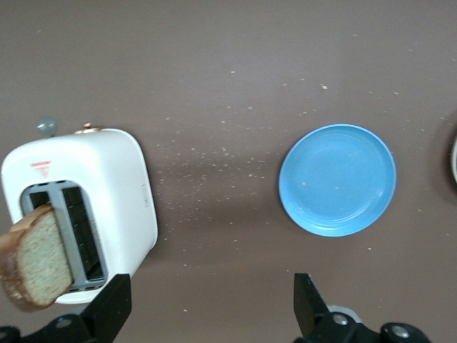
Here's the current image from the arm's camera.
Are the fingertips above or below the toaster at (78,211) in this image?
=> below
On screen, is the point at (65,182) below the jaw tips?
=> no
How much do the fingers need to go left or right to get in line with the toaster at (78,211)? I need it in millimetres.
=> left by 191
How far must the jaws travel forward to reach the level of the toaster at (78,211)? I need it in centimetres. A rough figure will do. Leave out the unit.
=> 20
